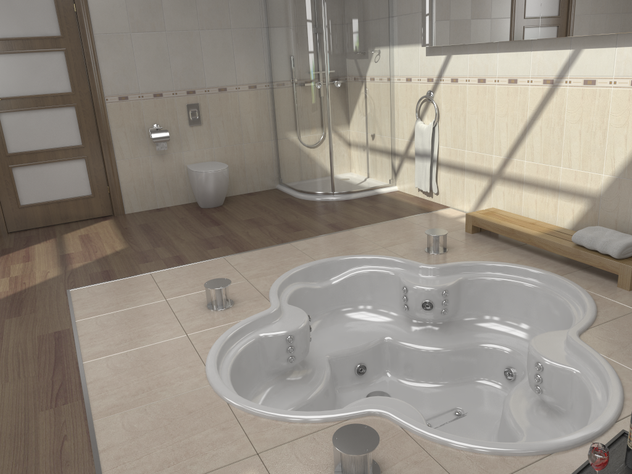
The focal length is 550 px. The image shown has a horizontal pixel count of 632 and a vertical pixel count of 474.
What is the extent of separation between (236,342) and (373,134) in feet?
9.55

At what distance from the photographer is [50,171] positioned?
187 inches

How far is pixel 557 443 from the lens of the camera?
1813 mm

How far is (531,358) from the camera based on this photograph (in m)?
2.51

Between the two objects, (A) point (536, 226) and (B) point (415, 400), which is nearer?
(B) point (415, 400)

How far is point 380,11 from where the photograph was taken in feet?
15.6

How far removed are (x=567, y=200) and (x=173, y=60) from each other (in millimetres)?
3505

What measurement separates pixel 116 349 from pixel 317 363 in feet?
3.65

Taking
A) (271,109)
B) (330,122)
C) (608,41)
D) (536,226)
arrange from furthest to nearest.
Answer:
(271,109), (330,122), (536,226), (608,41)

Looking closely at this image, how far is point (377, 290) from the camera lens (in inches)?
141

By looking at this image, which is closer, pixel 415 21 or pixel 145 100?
pixel 415 21

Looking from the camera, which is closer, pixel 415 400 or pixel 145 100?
pixel 415 400

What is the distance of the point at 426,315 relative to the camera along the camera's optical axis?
3293mm

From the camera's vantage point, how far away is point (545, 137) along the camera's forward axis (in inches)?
142

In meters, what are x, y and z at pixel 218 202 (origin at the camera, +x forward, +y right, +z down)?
(5.09, -0.91, -0.32)

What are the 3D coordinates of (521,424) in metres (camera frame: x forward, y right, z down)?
(2.54, 0.95, 0.87)

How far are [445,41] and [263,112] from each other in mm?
1990

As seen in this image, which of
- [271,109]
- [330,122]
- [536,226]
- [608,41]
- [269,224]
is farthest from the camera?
[271,109]

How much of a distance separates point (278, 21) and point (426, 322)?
3113mm

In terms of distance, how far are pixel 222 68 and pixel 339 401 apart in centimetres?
337

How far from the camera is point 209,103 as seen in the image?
204 inches

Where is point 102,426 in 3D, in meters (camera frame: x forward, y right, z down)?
(2.08, -0.81, 0.72)

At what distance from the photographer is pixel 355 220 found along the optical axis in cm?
444
